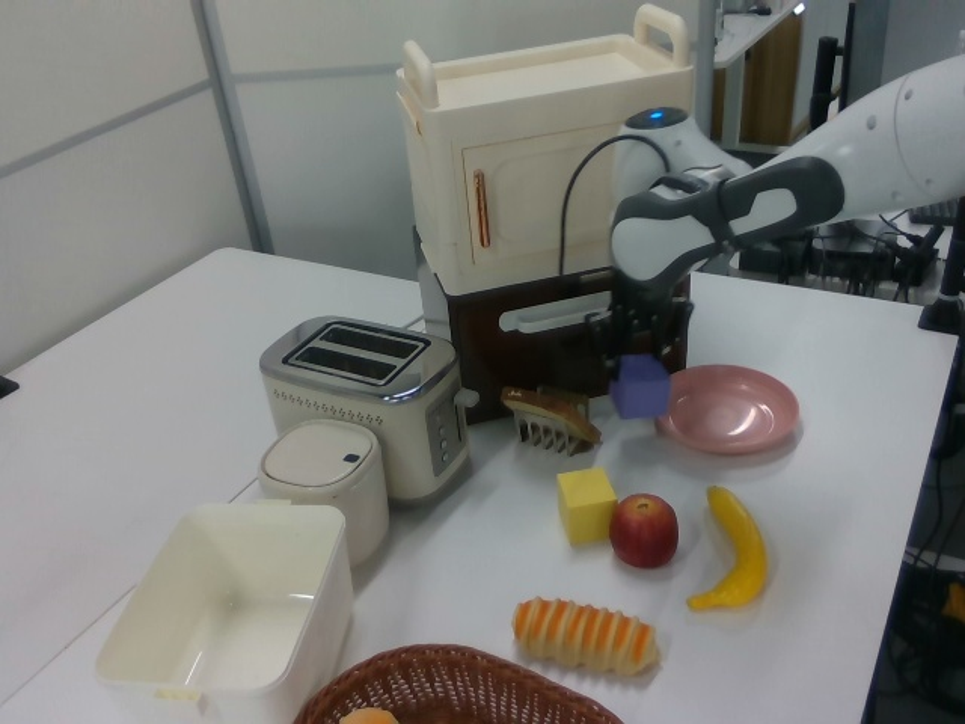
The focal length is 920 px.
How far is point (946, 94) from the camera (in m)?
0.698
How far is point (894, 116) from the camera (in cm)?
73.3
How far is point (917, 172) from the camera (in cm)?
73.2
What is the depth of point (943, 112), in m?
0.699
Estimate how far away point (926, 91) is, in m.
0.714
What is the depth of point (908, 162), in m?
0.731
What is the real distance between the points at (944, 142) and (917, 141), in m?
0.021
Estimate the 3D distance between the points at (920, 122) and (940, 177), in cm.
4.6
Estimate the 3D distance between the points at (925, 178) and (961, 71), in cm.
8.3
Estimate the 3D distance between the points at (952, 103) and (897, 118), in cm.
4.4
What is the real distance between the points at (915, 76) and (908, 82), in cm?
0.7
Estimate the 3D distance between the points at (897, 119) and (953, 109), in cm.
4.5
